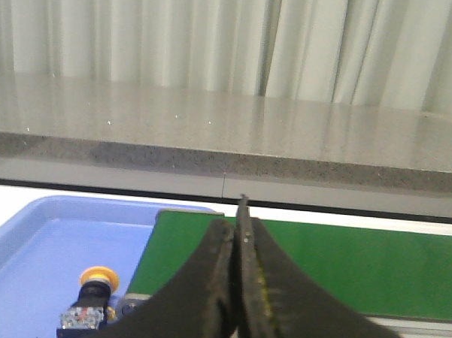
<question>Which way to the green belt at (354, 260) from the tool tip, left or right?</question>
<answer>Right</answer>
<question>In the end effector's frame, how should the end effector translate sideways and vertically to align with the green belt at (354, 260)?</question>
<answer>0.128 m right, 0.161 m down</answer>
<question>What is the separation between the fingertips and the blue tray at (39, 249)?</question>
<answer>0.419 m</answer>
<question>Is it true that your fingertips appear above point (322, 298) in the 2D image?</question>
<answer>Yes</answer>
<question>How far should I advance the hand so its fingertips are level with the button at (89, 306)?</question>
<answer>0.174 m</answer>
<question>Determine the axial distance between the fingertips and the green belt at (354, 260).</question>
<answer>0.225 m</answer>
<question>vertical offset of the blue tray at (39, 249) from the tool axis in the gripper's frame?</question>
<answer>0.191 m down</answer>
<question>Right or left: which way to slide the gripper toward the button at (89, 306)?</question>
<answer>Left</answer>
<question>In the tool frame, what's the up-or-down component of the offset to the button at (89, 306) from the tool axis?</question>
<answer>0.171 m down</answer>
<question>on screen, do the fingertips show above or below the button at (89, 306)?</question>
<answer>Above</answer>
